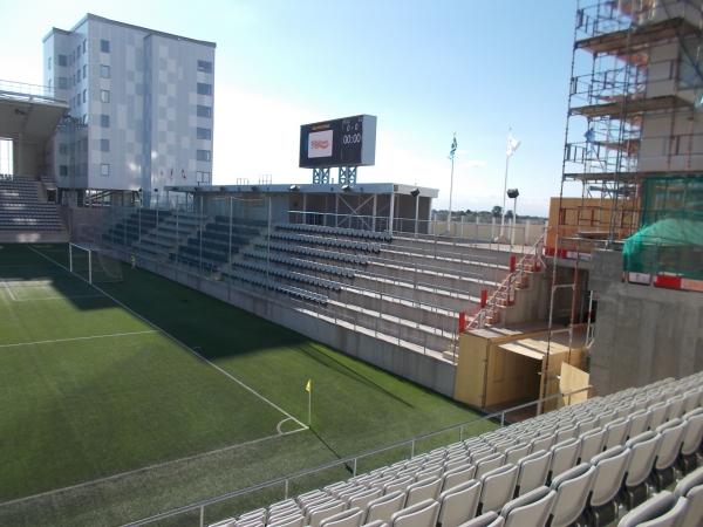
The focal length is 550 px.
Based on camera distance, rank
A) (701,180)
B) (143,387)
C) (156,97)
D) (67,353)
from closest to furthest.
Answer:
(701,180) → (143,387) → (67,353) → (156,97)

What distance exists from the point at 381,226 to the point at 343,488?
21446mm

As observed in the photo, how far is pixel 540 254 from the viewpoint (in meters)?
17.1

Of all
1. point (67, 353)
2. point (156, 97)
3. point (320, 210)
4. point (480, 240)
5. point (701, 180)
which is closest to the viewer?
point (701, 180)

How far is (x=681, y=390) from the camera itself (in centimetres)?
852

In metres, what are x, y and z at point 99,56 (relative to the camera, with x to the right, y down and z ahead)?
(-23.25, -19.04, 50.84)

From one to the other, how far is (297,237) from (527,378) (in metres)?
16.0

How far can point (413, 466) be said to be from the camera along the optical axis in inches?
320

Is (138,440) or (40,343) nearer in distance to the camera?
(138,440)

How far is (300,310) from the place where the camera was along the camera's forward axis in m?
21.2

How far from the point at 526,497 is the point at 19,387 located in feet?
44.2

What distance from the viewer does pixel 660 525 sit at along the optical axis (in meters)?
3.23

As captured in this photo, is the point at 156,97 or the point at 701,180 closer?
the point at 701,180

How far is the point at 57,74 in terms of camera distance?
5500 cm

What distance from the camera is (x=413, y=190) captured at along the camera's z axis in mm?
26531

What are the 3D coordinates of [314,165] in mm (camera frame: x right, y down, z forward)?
(-2149, -5697, 32156)

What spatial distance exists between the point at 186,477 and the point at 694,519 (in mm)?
8329

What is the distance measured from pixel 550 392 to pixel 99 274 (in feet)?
88.7

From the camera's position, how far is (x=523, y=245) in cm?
2106

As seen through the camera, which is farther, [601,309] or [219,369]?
[219,369]

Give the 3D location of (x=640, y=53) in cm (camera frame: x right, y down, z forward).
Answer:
(936, -681, 1789)

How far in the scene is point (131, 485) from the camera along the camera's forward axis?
9.47 metres

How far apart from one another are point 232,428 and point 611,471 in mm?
8598
